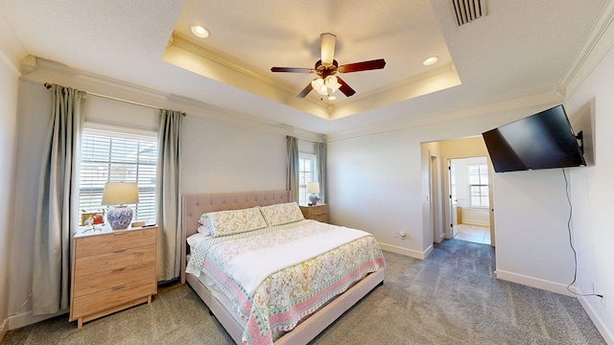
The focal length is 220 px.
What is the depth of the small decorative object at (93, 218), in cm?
245.7
